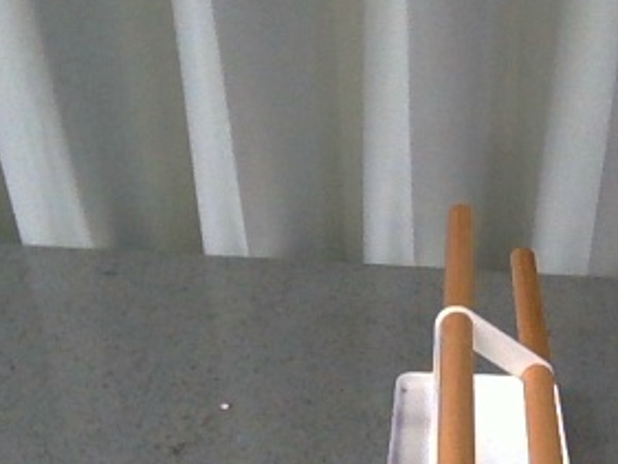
1. Which one's nearer, the spot at pixel (401, 352) or the spot at pixel (388, 273)?
A) the spot at pixel (388, 273)
B) the spot at pixel (401, 352)
B) the spot at pixel (401, 352)
2. Checking: how far is the spot at pixel (245, 84) from my camera right now?
A) 0.710 m
B) 1.385 m
C) 0.364 m
A) 0.710 m
3. I want to know how far the spot at pixel (566, 183) is from the camera.
A) 0.699 m
B) 0.355 m
C) 0.180 m
A) 0.699 m
4. Say the depth of the spot at pixel (185, 53).
A) 1.317 m
B) 0.200 m
C) 0.702 m
D) 0.375 m
C) 0.702 m
5. Is the spot at pixel (73, 67) more than 0.34 m from where the picture was taken?
A) No
B) Yes
B) Yes
6. Give the depth of the spot at pixel (309, 289) relative to the camera.
A) 1.366 m
B) 0.723 m
B) 0.723 m
7. The spot at pixel (566, 183) from the spot at pixel (401, 352), distance?
A) 0.124 m
B) 0.202 m
B) 0.202 m
